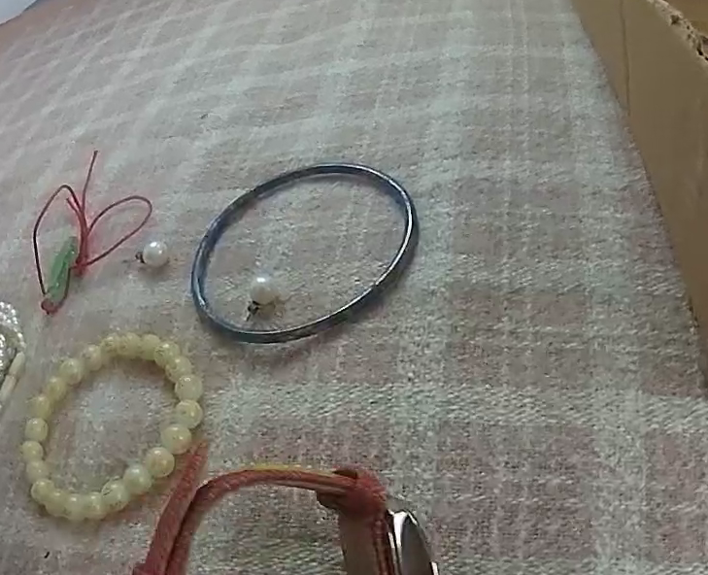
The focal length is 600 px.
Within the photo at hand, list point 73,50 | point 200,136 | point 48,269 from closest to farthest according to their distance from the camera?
point 48,269 → point 200,136 → point 73,50

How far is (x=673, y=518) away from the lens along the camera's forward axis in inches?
4.24

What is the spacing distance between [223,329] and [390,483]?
2.67 inches

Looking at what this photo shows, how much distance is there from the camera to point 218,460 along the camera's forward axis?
0.144 metres

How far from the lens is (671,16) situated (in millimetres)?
111

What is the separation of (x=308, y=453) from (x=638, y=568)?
0.081 m

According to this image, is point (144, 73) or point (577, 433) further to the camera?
point (144, 73)

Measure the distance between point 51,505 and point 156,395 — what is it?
4.4 centimetres

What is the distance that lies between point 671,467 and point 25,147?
0.339 metres

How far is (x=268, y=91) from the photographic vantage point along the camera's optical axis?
0.820ft

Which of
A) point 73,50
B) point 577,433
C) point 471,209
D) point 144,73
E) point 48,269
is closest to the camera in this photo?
point 577,433

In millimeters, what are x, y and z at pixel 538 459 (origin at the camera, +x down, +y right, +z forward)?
(37, 41, 123)

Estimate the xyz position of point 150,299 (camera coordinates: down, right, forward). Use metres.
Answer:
(0.001, -0.065, 0.186)

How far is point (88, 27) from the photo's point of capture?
40.7 cm

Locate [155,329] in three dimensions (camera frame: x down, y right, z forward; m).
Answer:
(0.011, -0.061, 0.178)

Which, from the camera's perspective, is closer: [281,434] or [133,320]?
[281,434]

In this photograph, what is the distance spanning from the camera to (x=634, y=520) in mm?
110

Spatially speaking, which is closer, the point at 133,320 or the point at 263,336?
the point at 263,336

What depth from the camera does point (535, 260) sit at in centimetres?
15.8

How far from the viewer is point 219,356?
16.5 centimetres

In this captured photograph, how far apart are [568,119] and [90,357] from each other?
0.568ft

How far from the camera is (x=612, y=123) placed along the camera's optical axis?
188 millimetres
